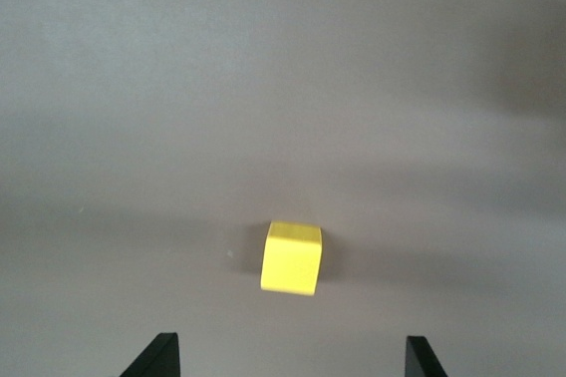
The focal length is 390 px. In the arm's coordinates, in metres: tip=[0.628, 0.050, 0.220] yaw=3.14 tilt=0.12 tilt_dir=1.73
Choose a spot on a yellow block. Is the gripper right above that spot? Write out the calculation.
Yellow block: at (293, 243)
Going straight down, the gripper lands at: (303, 212)
Gap right in the picture ≈ -0.008 m
Gap up in the picture ≈ -0.015 m
Picture right, in the arm's axes = (cos(yaw), sin(yaw)) = (cos(3.14), sin(3.14)) = (-1.000, 0.002)
Picture up, in the arm's axes = (-sin(yaw), cos(yaw)) = (-0.002, -1.000)
Move = gap right × picture right + gap up × picture up = -0.008 × (-1.000, 0.002) + (-0.015) × (-0.002, -1.000) = (0.008, 0.015) m
New position = tip + move = (0.628, 0.050) + (0.008, 0.015) = (0.636, 0.065) m
Length of the move = √(0.008² + 0.015²) = 0.017 m
Lined up (within 0.02 m)? 0.017 < 0.02, so yes
